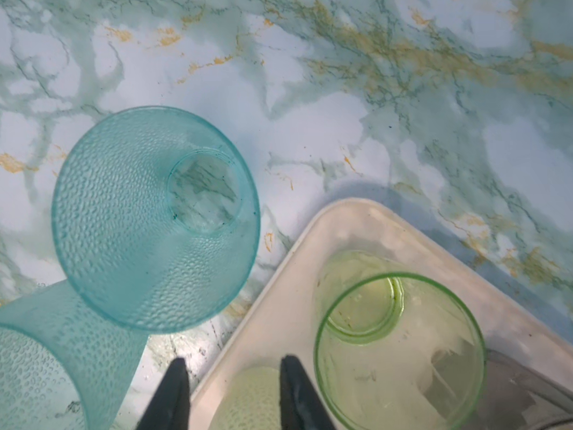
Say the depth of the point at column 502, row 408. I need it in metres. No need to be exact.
0.20 m

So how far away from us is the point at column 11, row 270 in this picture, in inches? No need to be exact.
10 in

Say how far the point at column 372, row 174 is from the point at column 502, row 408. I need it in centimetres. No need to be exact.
13 cm

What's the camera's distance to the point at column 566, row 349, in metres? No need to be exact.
0.26 m

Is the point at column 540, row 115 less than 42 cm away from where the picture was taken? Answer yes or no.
yes

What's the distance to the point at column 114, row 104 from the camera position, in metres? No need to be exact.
0.23 m

